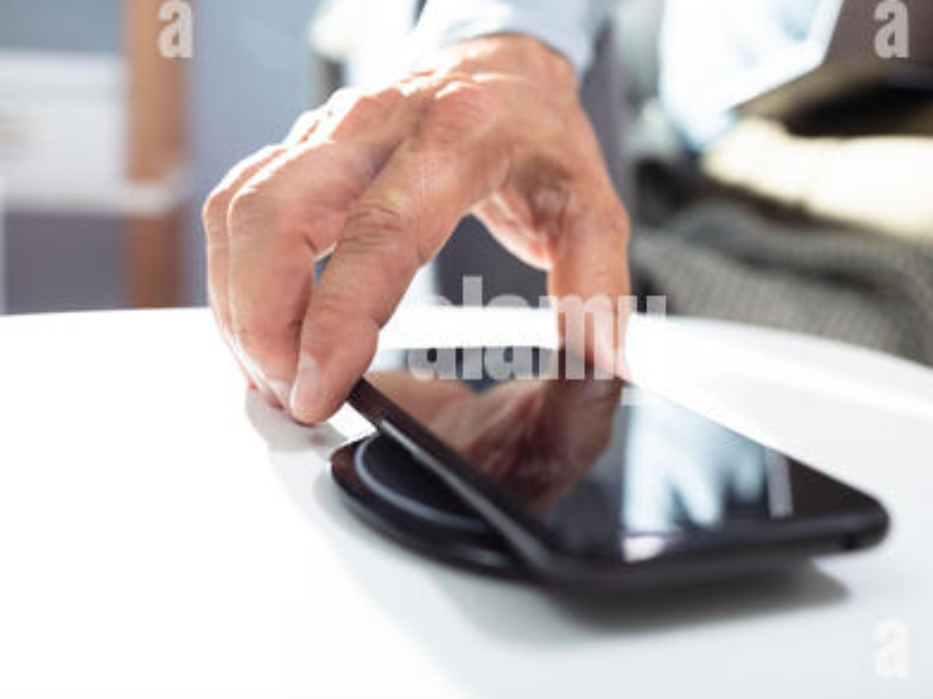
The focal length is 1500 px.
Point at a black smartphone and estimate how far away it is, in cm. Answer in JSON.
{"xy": [597, 471], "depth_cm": 33.6}
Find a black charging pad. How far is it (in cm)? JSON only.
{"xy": [418, 509], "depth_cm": 33.5}
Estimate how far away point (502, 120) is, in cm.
49.8
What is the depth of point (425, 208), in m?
0.445
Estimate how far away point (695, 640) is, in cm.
30.1
